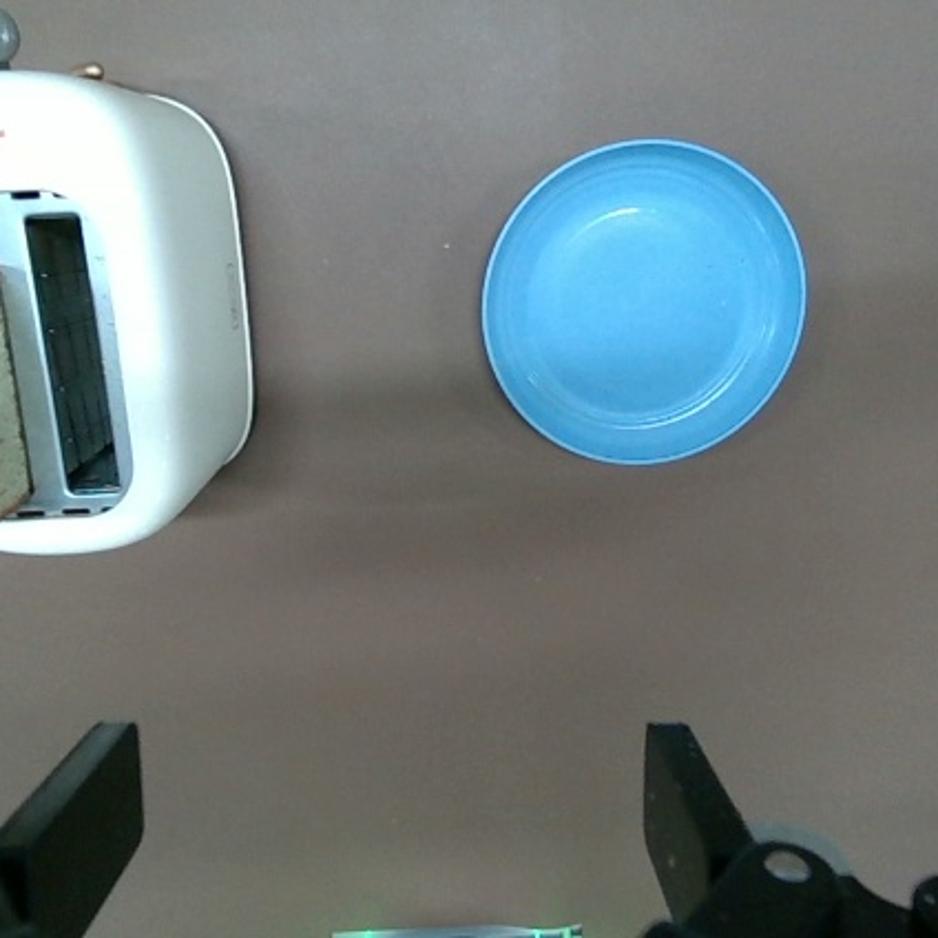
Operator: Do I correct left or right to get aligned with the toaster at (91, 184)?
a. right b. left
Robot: b
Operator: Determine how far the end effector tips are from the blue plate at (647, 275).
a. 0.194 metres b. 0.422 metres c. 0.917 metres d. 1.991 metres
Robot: b
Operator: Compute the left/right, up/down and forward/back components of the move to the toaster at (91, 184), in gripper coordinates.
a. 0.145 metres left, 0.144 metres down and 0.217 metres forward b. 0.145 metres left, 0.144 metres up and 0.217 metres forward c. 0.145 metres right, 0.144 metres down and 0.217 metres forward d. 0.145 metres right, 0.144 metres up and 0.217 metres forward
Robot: b
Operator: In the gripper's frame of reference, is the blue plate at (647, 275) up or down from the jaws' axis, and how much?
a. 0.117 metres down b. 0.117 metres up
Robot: b
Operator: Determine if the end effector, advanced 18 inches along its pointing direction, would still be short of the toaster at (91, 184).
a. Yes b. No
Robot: b
